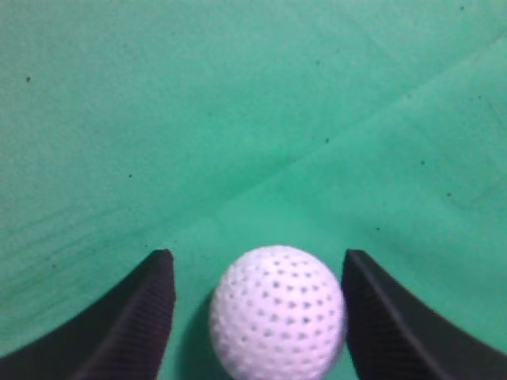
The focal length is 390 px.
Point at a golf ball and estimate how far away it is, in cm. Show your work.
Position in the image: (278, 313)
Edge pixels: (210, 312), (344, 312)
Size in the image = 344 − 210 = 134 px
True size ≈ 3.6 cm
Depth = focal length × true size ÷ size in the image = 390 × 3.6 ÷ 134 = 10.5 cm
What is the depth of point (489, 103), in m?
0.152
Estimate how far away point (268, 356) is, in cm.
9.6
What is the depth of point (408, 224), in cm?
14.5
